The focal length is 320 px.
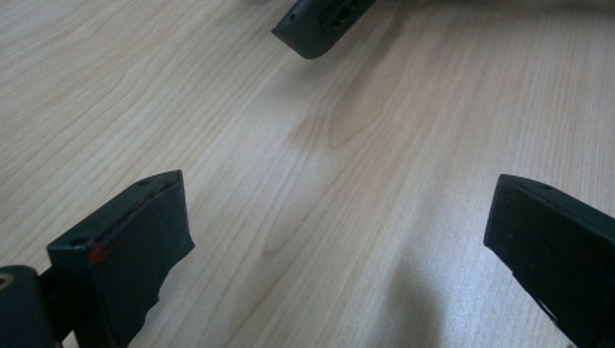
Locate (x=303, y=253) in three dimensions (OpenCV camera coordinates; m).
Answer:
(-0.002, 0.031, 0.125)

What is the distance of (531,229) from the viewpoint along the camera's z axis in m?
0.08

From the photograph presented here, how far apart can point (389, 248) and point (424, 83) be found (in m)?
0.10

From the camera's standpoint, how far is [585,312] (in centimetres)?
6.5

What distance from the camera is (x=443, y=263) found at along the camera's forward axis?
121mm

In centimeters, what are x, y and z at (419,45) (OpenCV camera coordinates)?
(6.8, -7.8, 18.9)

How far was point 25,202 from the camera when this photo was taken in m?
0.14

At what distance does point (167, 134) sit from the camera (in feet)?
0.52

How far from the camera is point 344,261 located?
122 mm

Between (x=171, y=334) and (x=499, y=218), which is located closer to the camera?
(x=499, y=218)

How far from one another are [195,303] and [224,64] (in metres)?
0.13

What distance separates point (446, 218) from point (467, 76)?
0.09 meters

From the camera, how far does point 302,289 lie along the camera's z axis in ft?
0.39

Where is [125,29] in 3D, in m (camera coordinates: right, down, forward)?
(-0.120, -0.095, 0.205)

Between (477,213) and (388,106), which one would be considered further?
(388,106)

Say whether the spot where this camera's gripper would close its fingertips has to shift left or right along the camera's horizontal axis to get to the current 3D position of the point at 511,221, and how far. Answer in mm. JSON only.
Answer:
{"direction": "right", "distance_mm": 44}

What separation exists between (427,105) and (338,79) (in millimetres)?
50

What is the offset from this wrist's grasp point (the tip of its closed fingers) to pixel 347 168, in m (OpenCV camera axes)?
(0.009, -0.010, 0.031)

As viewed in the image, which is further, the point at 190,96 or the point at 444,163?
the point at 190,96

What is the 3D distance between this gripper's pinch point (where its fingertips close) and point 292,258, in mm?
32

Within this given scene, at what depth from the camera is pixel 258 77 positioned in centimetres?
17.8

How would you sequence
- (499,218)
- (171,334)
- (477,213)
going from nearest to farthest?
(499,218), (171,334), (477,213)

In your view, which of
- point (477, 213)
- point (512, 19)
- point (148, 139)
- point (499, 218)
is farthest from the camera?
point (512, 19)

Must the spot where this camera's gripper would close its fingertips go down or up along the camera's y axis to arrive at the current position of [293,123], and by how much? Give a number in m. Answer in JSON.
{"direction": "up", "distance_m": 0.033}

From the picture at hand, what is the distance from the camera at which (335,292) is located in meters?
0.12
